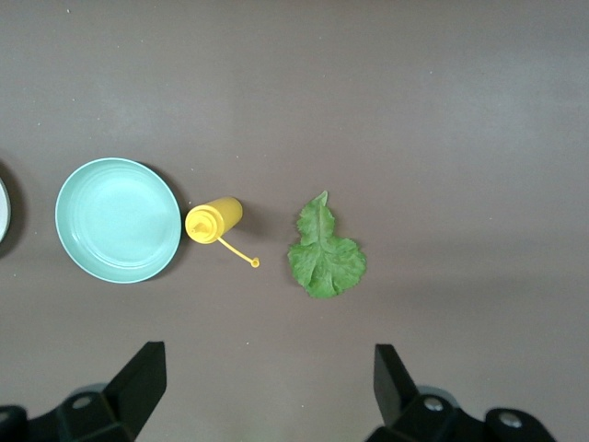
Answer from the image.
How distant is the green lettuce leaf from the gripper fingertips? -> Around 0.406 m
The yellow squeeze bottle closer than 0.42 m to the fingertips? -> Yes
